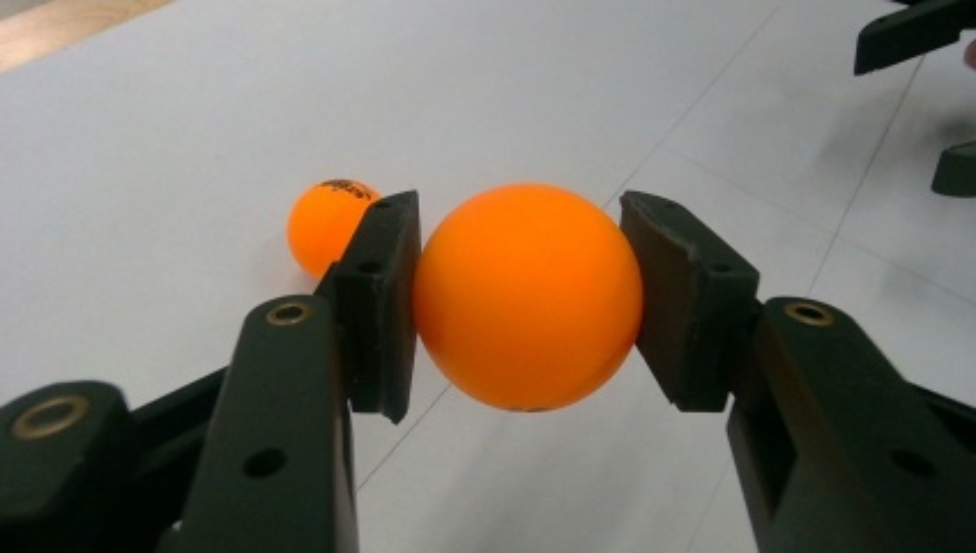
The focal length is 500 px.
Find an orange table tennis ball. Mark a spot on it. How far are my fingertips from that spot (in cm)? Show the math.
Where the fingertips would meet: pixel (509, 254), depth ≈ 10.8 cm
Orange table tennis ball: pixel (334, 201), depth ≈ 17.6 cm
Ahead = object depth − fingertip depth = 17.6 − 10.8 = 6.8 cm
Right of the fingertips ≈ -5.9 cm
Down from the fingertips ≈ -2.2 cm
Total distance = √(ahead² + right² + down²) = √(6.8² + (-5.9)² + (-2.2)²) = 9.3 cm
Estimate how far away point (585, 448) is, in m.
0.17
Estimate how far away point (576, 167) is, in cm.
24.7
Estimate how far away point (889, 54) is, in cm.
23.9
